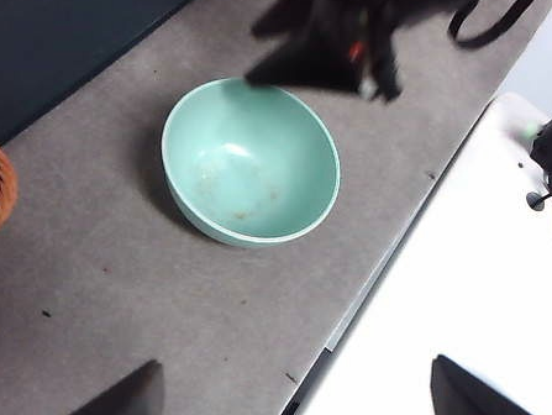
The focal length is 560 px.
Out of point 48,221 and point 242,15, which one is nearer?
point 48,221

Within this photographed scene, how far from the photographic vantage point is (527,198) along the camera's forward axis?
50.2 cm

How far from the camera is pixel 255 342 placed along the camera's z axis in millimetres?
373

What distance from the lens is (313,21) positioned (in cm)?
34.3

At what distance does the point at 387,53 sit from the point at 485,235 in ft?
0.682

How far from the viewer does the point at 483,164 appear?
19.83 inches

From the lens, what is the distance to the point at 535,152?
52.7cm

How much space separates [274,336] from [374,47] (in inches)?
7.75

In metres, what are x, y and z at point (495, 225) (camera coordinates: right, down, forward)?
(0.190, 0.015, 0.478)

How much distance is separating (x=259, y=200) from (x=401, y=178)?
0.435ft

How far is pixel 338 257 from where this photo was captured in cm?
42.2

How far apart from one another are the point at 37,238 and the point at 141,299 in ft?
0.243

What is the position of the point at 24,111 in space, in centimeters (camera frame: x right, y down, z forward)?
(-16.8, -6.4, 38.9)

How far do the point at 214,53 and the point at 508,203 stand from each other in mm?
284

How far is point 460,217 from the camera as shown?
0.470 m

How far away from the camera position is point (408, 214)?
18.06 inches

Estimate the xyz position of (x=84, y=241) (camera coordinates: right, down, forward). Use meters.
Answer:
(-0.123, 0.022, 0.368)

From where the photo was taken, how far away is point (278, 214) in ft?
1.330

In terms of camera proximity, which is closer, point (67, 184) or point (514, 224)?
point (67, 184)

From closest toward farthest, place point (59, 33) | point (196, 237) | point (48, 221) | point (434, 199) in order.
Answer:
point (48, 221) → point (196, 237) → point (59, 33) → point (434, 199)

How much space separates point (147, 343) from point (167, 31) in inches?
9.83

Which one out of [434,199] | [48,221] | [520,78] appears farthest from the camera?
[520,78]
